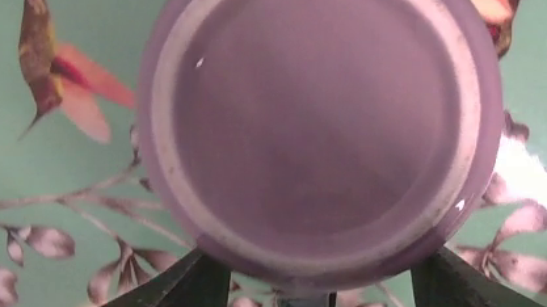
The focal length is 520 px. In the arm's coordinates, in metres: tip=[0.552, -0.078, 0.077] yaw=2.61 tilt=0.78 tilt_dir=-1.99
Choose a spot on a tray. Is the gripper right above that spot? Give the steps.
Tray: pixel (33, 223)
Going straight down, the gripper lands at: (319, 248)
Error right in the picture ~ -0.125 m
Error up in the picture ~ -0.003 m
Picture right, in the arm's axes = (cos(yaw), sin(yaw)) = (cos(2.61), sin(2.61)) = (-0.862, 0.507)
Picture up, in the arm's axes = (-sin(yaw), cos(yaw)) = (-0.507, -0.862)
Move = error right * picture right + error up * picture up = -0.125 * (-0.862, 0.507) + (-0.003) * (-0.507, -0.862) = (0.109, -0.061) m
Goal = tip + move = (0.552, -0.078) + (0.109, -0.061) = (0.661, -0.139) m
Length of the move = sqrt(0.109**2 + (-0.061)**2) = 0.125 m
Lined up (within 0.02 m)? 0.125 >= 0.02, so no
